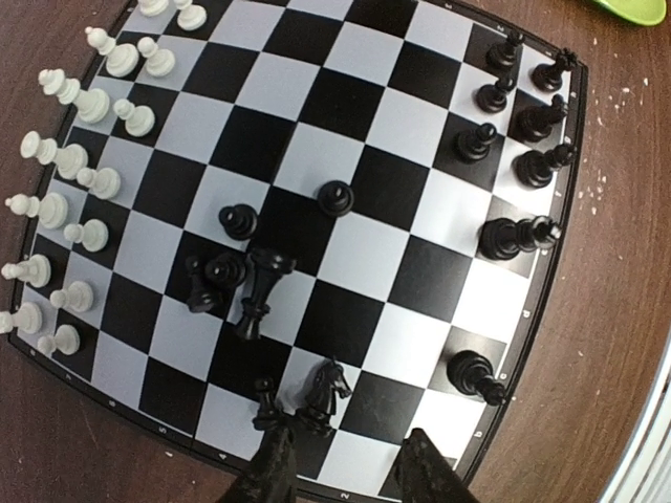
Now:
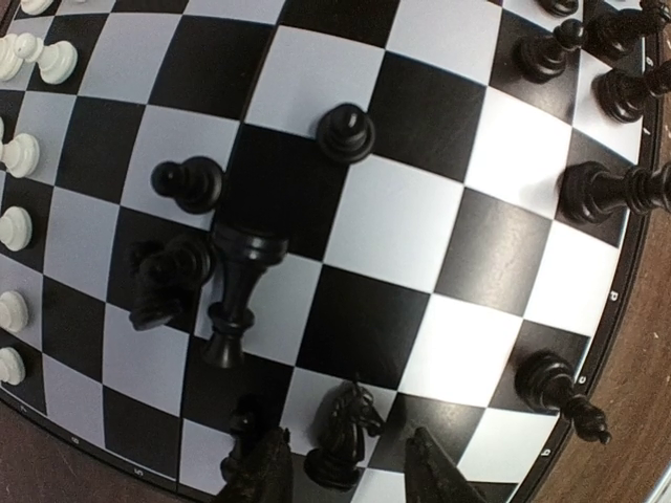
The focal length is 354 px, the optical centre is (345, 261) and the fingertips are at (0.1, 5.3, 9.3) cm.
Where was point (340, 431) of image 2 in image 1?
[320, 391]
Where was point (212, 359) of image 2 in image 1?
[241, 332]
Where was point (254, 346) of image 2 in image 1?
[266, 330]
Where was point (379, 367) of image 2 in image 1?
[349, 351]
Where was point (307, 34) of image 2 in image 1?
[316, 129]
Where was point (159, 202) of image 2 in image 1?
[213, 230]
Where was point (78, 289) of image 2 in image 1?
[141, 284]
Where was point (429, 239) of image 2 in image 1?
[385, 267]
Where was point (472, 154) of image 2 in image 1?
[416, 213]
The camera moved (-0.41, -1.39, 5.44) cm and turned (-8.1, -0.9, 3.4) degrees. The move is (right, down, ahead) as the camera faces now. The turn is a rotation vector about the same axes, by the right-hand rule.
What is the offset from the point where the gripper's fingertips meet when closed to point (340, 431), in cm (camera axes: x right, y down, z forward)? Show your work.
Same point in image 1: (320, 391)
Lens distortion: significant, but it mostly cancels in the depth
Corrected for the turn = (320, 391) rotated by (8.1, 0.9, -3.4) degrees = (332, 338)
Disparity in y = 338 - 431 = -93 px
Pixels from centre = 338 - 261 = 77 px
Depth = (focal length * move down - pixels from centre * move ahead) / disparity = (354 * (-1.39) - 77 * 5.44) / (-93) = (-492.06 - 418.88) / (-93) = -910.94 / (-93) = 9.8 cm
Right of the camera ~ -0.2 cm
Down from the camera ~ 5.1 cm
From the fingertips = (right, down, depth) - fingertips = (-0.2, 5.1, 9.8) - (0.1, 5.3, 9.3) = (-0.3, -0.2, 0.5) cm
If I closed now, would that point be between the fingertips? maybe
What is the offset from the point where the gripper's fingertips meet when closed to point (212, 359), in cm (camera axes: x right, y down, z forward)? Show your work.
Same point in image 1: (241, 332)
Lens distortion: small
Corrected for the turn = (241, 332) rotated by (8.1, 0.9, -3.4) degrees = (252, 287)
Disparity in y = 287 - 359 = -72 px
Pixels from centre = 287 - 261 = 26 px
Depth = (focal length * move down - pixels from centre * move ahead) / disparity = (354 * (-1.39) - 26 * 5.44) / (-72) = (-492.06 - 141.44) / (-72) = -633.5 / (-72) = 8.8 cm
Right of the camera ~ -3.6 cm
Down from the camera ~ 2.6 cm
From the fingertips = (right, down, depth) - fingertips = (-3.6, 2.6, 8.8) - (0.1, 5.3, 9.3) = (-3.7, -2.7, -0.5) cm
If I closed now, would that point be between the fingertips? no
